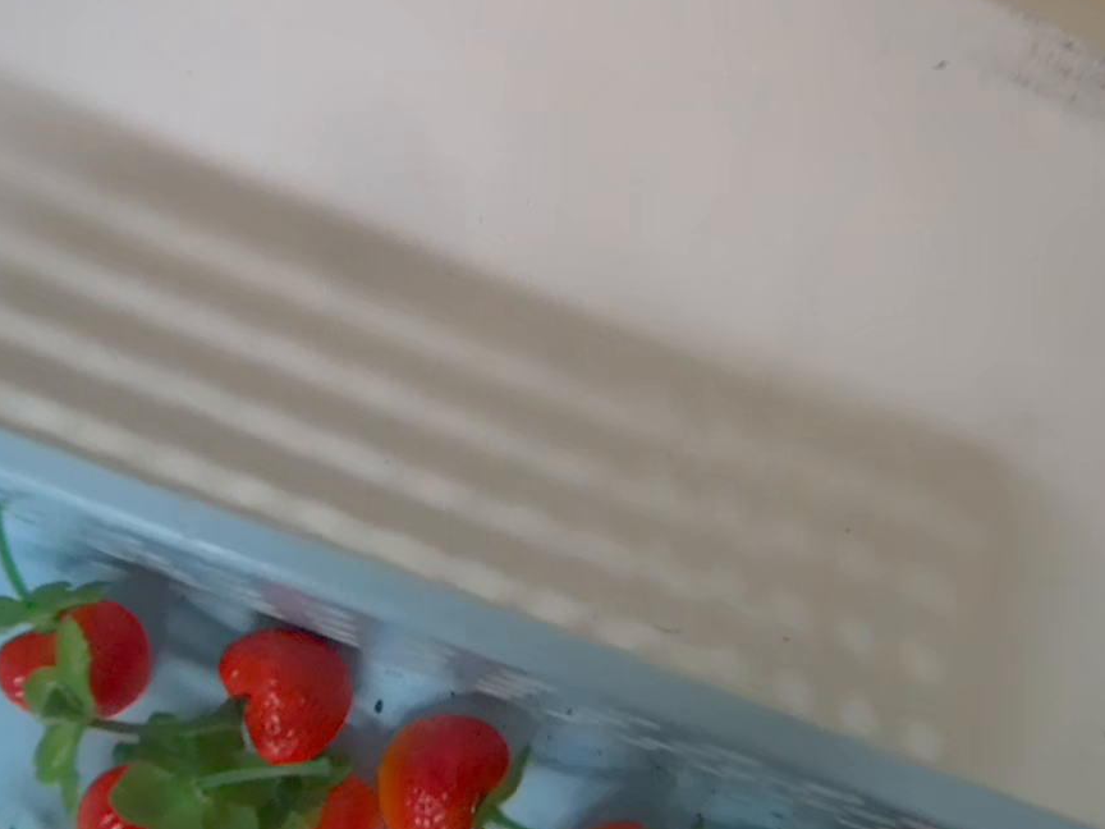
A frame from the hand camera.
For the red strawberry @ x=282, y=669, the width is 2 centimeters.
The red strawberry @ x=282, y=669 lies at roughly 16 centimeters from the camera.
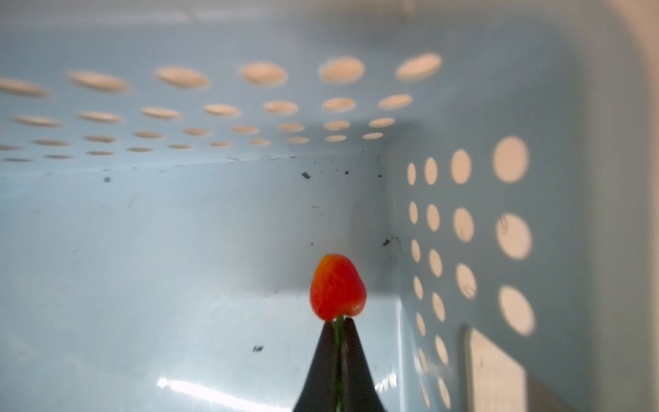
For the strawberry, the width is 2 centimeters.
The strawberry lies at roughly 9 centimeters from the camera.
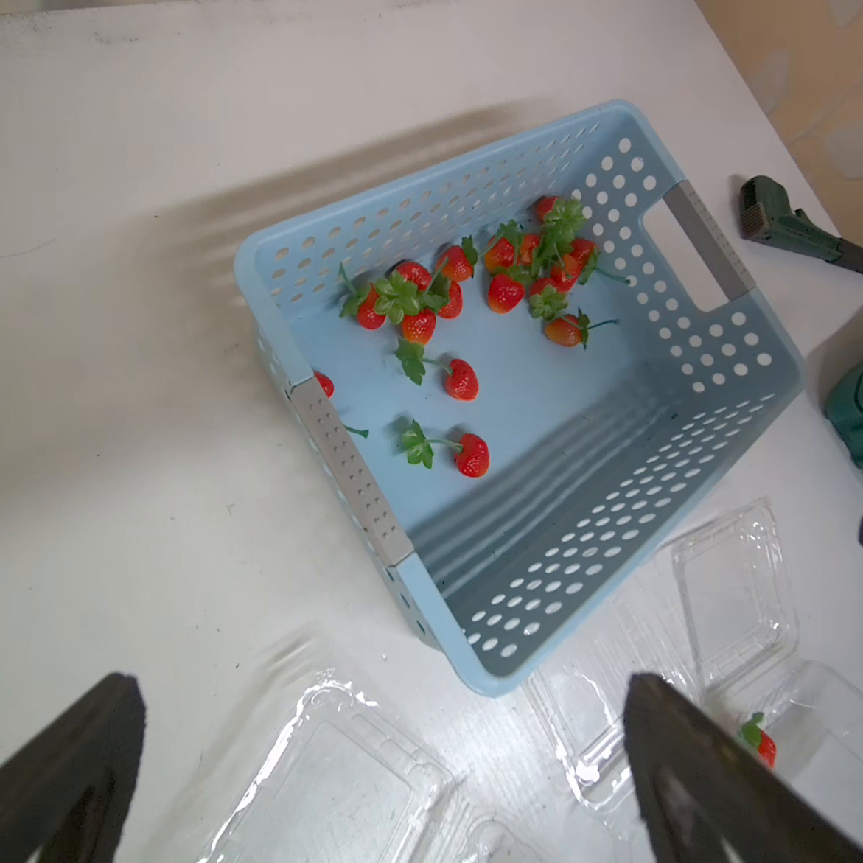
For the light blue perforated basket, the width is 21 centimeters.
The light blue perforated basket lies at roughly 35 centimeters from the camera.
